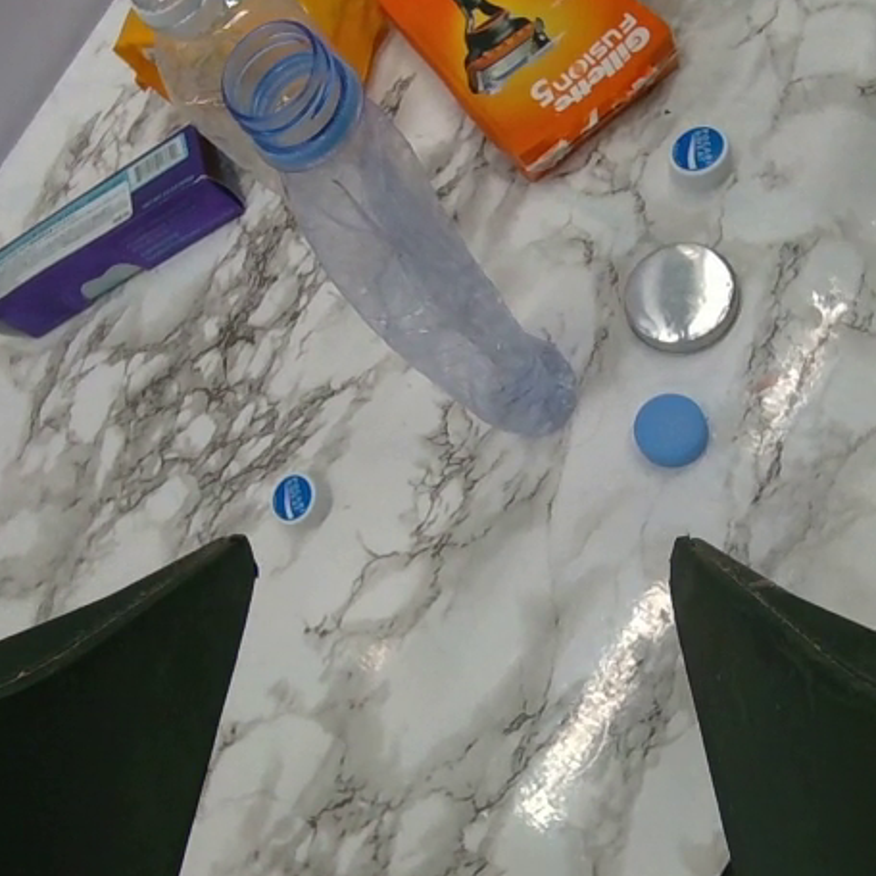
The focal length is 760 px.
Prompt: Should a person facing the camera turn left to look at the round silver lid?
Response: yes

Prompt: Which gripper side, right or left, should face away from the round silver lid for a sideways push, as the camera sees it?
Response: left

